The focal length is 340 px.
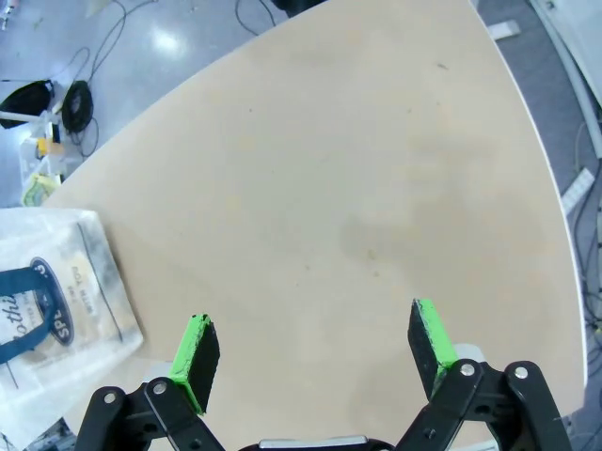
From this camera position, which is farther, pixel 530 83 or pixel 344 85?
pixel 530 83

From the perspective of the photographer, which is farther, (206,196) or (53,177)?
(53,177)

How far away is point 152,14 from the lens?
1.71 m

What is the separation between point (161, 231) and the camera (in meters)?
0.49

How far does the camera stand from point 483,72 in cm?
32.3

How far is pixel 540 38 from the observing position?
1036mm

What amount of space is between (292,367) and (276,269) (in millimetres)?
132

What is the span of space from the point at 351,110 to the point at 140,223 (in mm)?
361

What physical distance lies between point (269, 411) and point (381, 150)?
375 millimetres

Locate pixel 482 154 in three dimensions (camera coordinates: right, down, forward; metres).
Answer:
(0.197, -0.085, 0.331)

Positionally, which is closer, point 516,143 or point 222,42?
point 516,143

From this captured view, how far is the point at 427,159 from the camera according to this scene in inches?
13.96

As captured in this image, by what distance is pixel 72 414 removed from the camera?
62.4 centimetres

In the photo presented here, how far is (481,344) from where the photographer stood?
0.34 metres

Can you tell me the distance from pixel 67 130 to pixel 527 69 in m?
2.74

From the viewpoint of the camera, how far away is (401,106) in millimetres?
361

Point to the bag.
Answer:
[56, 283]

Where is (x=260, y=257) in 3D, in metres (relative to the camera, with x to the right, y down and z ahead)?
(-0.053, 0.033, 0.431)
